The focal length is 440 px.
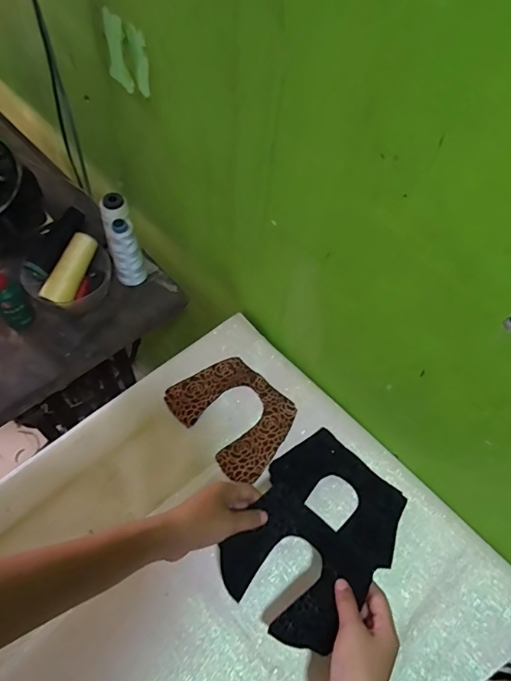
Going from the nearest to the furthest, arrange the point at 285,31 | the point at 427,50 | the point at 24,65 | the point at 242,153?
1. the point at 427,50
2. the point at 285,31
3. the point at 242,153
4. the point at 24,65

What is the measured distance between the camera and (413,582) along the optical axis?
1.636 feet

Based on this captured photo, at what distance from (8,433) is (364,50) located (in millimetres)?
1335

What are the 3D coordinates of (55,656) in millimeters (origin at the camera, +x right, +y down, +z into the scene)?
(-200, 316, 440)

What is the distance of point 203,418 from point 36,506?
0.217m

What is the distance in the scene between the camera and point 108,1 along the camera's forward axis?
507mm

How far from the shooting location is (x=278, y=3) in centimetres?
33.8

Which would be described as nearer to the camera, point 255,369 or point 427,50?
point 427,50

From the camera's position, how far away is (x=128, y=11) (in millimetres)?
491

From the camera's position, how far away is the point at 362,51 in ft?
1.020

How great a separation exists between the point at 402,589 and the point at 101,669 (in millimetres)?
326

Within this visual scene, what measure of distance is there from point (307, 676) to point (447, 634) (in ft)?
0.518

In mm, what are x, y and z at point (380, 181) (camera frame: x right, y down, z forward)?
(102, -129, 358)

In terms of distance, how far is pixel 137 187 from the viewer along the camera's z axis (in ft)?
2.381

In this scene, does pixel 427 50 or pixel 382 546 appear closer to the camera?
pixel 427 50

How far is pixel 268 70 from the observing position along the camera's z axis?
0.386 meters

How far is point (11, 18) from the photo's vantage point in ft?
2.590

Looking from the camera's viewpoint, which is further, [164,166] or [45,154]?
[45,154]

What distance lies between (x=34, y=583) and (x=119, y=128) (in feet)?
1.945

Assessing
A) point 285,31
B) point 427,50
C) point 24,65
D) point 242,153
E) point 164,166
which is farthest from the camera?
point 24,65

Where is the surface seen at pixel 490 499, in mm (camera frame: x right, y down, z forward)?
(254, 171, 475)

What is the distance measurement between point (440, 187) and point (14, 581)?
434 mm

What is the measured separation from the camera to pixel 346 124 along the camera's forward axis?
0.354 m
